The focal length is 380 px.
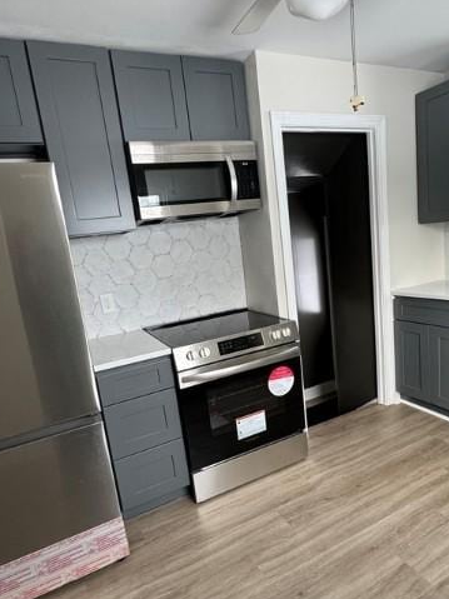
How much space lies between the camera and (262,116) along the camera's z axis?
2273 mm

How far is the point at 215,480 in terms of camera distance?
209 centimetres

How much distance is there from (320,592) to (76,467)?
1.14 m

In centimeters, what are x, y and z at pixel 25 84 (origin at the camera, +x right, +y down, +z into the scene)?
(-92, -100, 187)

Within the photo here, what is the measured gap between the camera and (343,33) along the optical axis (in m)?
2.08

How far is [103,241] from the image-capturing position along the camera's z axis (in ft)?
7.66

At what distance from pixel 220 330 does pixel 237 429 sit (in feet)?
1.86

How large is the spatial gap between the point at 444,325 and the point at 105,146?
7.56 feet

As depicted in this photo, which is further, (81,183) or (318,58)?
(318,58)

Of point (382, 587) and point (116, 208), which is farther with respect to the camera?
point (116, 208)

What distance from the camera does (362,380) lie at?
295 centimetres

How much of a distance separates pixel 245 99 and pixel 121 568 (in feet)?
8.58

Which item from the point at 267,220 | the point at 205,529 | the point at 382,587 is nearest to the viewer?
the point at 382,587

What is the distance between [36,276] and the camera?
1537 mm

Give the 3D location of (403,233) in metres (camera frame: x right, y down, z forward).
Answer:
(1.35, -0.49, 2.83)

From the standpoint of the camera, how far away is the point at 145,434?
76.8 inches

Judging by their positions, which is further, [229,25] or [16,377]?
[229,25]

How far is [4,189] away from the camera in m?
1.47

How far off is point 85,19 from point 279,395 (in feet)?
6.85

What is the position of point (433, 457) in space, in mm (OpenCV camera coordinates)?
(1249, 947, 2179)

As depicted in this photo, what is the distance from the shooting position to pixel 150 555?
178cm

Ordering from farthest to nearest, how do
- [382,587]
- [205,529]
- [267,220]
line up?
[267,220] → [205,529] → [382,587]

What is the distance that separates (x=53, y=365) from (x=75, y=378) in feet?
0.34
